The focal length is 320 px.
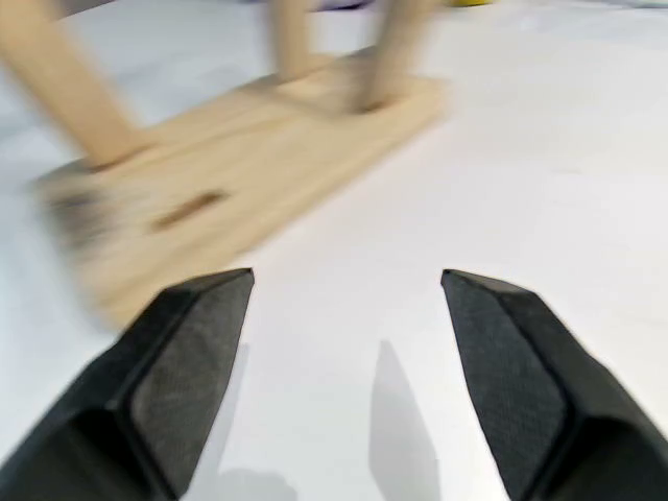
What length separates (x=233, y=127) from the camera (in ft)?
0.716

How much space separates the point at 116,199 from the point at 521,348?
20.8 centimetres

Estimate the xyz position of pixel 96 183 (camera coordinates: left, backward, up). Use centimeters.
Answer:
(14.7, -19.4, 5.1)

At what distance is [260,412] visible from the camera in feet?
0.398

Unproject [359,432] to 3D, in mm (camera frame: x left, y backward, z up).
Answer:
(-8, -114, -59)

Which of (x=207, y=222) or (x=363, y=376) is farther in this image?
(x=207, y=222)

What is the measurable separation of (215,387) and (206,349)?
11 millimetres

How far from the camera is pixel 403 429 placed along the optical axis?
0.371 ft

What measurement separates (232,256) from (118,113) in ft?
0.391

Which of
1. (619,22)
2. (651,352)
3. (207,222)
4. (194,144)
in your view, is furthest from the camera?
(619,22)

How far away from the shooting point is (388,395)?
0.121 meters

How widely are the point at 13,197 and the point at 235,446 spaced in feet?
0.839

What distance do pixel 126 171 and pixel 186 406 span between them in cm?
18.8

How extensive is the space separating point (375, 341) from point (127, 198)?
0.520 ft

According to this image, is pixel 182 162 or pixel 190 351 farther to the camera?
pixel 182 162

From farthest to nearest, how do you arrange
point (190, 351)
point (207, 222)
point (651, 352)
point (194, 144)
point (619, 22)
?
point (619, 22), point (194, 144), point (207, 222), point (651, 352), point (190, 351)

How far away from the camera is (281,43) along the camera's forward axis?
233 mm

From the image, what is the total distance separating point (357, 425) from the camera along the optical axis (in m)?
0.115

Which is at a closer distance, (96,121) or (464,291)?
(464,291)

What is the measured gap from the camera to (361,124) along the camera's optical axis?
0.206 meters

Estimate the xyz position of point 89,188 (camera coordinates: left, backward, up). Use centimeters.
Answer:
(15.0, -19.2, 4.8)

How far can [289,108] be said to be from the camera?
0.750 feet

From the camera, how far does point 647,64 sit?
276mm
